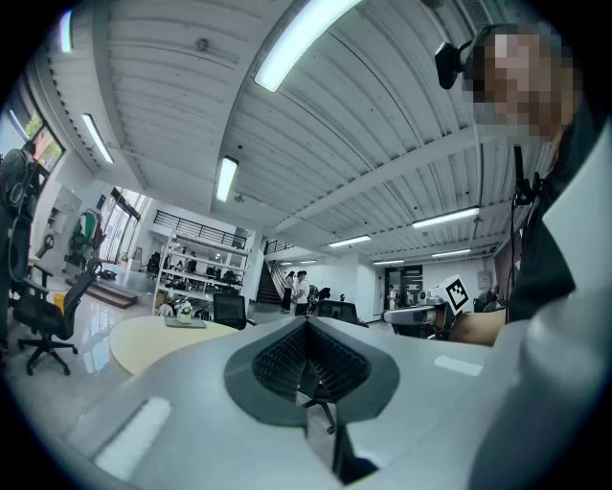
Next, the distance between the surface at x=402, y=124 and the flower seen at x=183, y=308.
approximately 2.64 meters

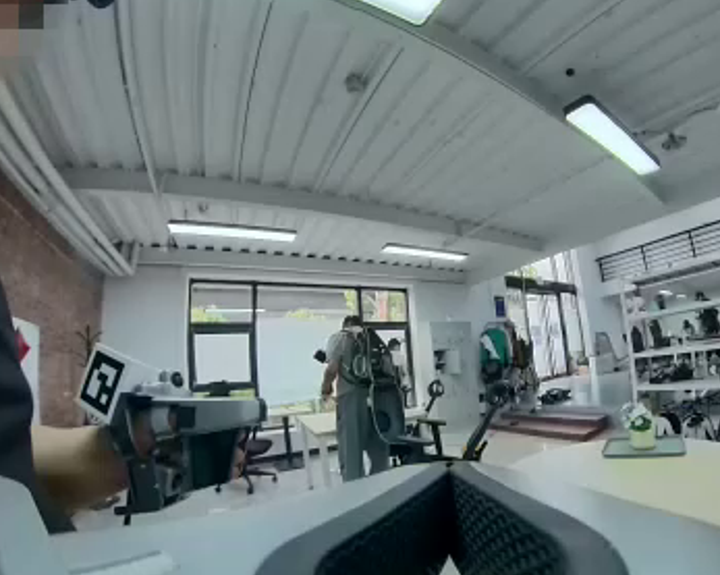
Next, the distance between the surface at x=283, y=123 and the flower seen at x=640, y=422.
approximately 2.65 meters

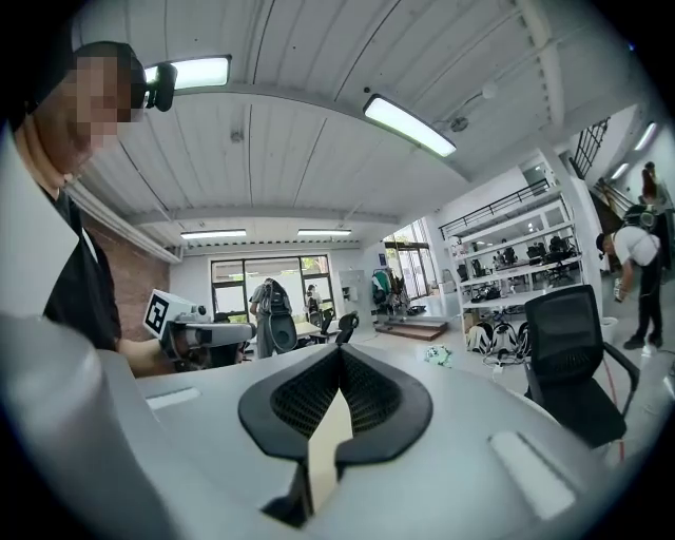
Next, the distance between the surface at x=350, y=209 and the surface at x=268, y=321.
approximately 2.59 meters

